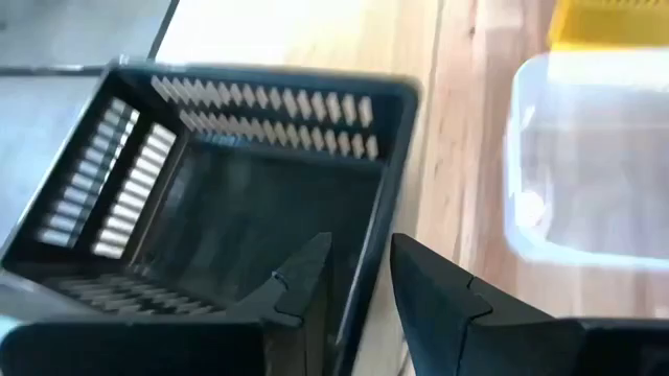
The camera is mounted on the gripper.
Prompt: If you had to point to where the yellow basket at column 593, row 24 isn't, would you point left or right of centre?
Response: left

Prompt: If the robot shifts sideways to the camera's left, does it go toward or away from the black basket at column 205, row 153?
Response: toward

